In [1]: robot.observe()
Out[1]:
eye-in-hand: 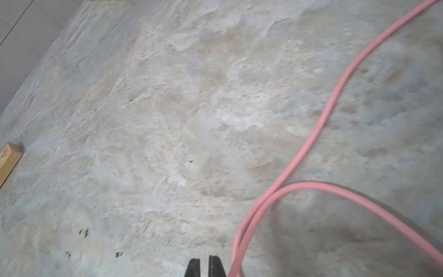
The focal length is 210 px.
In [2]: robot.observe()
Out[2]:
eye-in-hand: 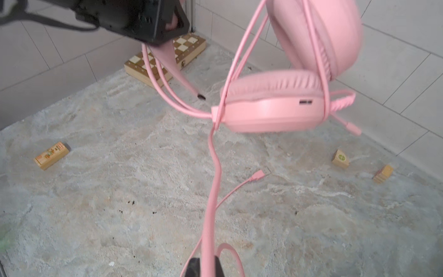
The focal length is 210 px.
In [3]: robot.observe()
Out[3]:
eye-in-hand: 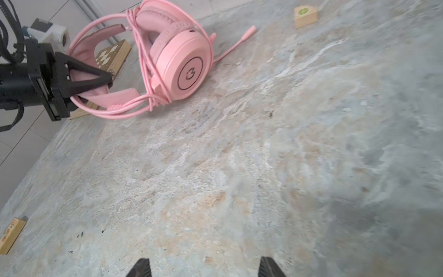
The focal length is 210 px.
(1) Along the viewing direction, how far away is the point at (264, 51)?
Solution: 35.0cm
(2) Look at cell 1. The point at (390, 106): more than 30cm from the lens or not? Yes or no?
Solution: no
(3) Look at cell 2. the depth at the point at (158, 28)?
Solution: 20.9cm
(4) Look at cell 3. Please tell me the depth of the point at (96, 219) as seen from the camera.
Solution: 30.6cm
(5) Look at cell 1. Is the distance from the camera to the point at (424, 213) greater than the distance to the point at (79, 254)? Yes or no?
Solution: no
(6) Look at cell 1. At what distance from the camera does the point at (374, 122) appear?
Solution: 13.4cm
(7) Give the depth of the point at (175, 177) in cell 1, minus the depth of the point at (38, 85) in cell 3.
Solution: -8.9cm
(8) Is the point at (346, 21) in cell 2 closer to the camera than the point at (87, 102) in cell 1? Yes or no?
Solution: yes
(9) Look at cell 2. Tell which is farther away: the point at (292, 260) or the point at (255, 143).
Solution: the point at (255, 143)
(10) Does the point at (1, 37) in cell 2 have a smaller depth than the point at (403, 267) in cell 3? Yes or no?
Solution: no
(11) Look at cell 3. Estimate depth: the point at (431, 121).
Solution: 19.9cm
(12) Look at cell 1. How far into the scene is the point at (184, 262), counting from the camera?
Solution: 14.4cm
